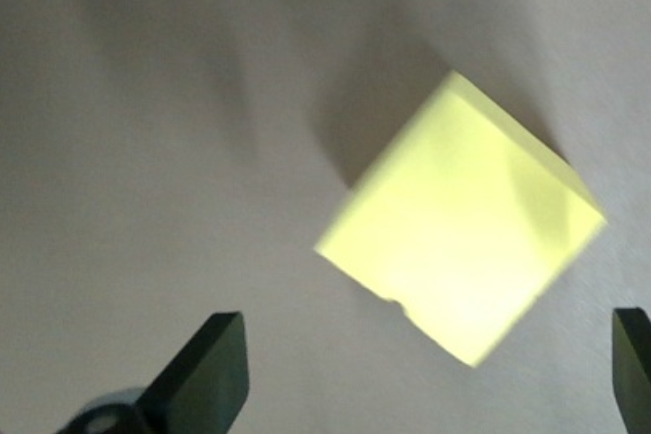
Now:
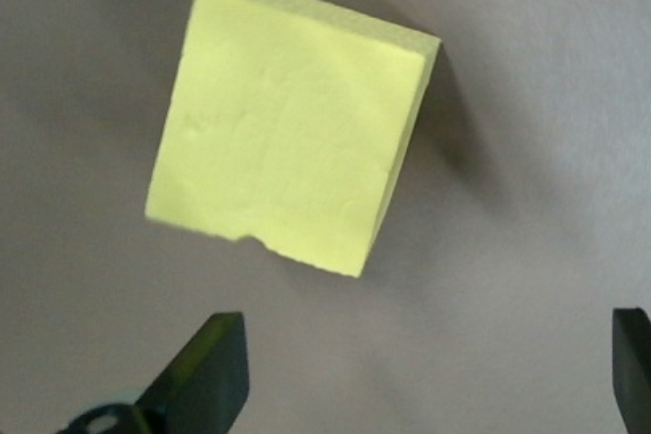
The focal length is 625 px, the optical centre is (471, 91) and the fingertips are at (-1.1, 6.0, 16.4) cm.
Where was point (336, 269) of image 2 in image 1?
[459, 357]
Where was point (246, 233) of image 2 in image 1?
[394, 299]
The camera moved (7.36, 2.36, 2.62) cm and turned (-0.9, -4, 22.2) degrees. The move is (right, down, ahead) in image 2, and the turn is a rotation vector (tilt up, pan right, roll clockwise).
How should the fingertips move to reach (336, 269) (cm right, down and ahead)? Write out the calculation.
Same point in image 1: (459, 357)
Lens distortion: small
Without the rotation = (459, 357) rotated by (0.9, 4, -22.2) degrees = (601, 324)
Parallax in x = 601 - 336 = 265 px
Pixels from centre = 601 - 471 = 130 px
Depth = (focal length * move right - pixels from centre * move ahead) / parallax = (625 * 7.36 - 130 * 2.62) / 265 = (4600 - 340.6) / 265 = 4259.4 / 265 = 16.1 cm
Right of the camera = (x - centre x) * depth / focal length = (336 - 471) * 16.1 / 625 = -3.5 cm
Down from the camera = (y - centre y) * depth / focal length = (269 - 91) * 16.1 / 625 = 4.6 cm
Offset = (right, down, depth) - fingertips = (-3.5, 4.6, 16.1) - (-1.1, 6.0, 16.4) = (-2.4, -1.4, -0.3) cm
If I closed now, would that point be between the fingertips? maybe
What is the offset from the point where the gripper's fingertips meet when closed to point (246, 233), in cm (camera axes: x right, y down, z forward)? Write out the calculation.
Same point in image 1: (394, 299)
Lens distortion: small
Without the rotation = (394, 299) rotated by (0.9, 4, -22.2) degrees = (519, 293)
Parallax in x = 519 - 246 = 273 px
Pixels from centre = 519 - 471 = 48 px
Depth = (focal length * move right - pixels from centre * move ahead) / parallax = (625 * 7.36 - 48 * 2.62) / 273 = (4600 - 125.76) / 273 = 4474.24 / 273 = 16.4 cm
Right of the camera = (x - centre x) * depth / focal length = (246 - 471) * 16.4 / 625 = -5.9 cm
Down from the camera = (y - centre y) * depth / focal length = (233 - 91) * 16.4 / 625 = 3.7 cm
Offset = (right, down, depth) - fingertips = (-5.9, 3.7, 16.4) - (-1.1, 6.0, 16.4) = (-4.8, -2.3, 0.0) cm
If I closed now, would that point be between the fingertips? no
